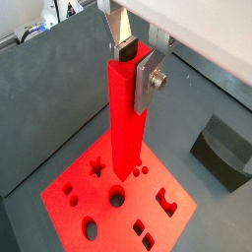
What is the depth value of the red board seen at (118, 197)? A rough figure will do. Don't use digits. Thirty-five centimetres
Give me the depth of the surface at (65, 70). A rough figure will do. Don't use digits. Forty-one centimetres
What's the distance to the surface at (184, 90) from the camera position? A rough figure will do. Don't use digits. Fifty-two centimetres
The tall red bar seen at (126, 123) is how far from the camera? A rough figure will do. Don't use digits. Fifteen centimetres
